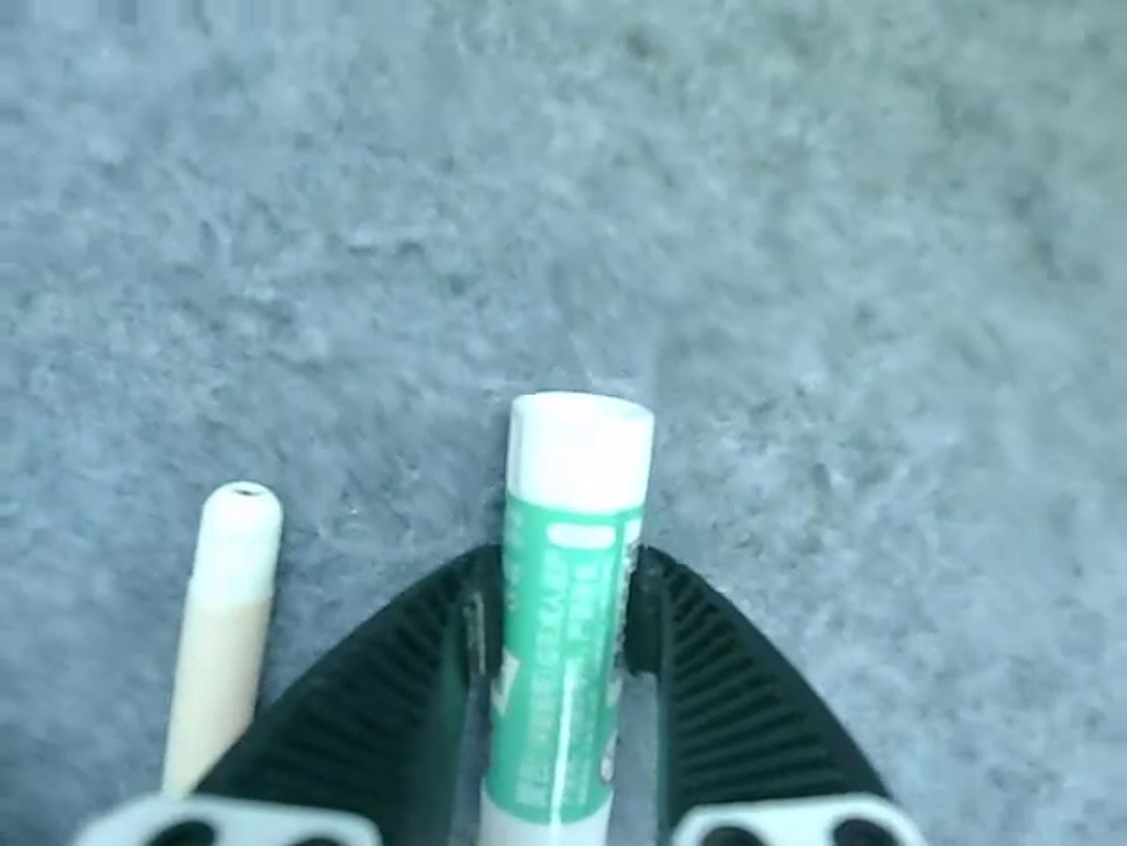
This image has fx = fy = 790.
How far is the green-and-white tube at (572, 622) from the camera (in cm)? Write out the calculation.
Physical span ≈ 1.7 cm
Edges: (505, 617), (624, 626)
Span in the image = √((624 - 505)² + (626 - 617)²) = 119 px
Distance from the camera = focal length × physical span / span in the image = 790 × 1.7 / 119 = 11.3 cm
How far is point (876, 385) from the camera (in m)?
0.12
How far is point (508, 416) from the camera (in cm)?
12.0
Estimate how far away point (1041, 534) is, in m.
0.12
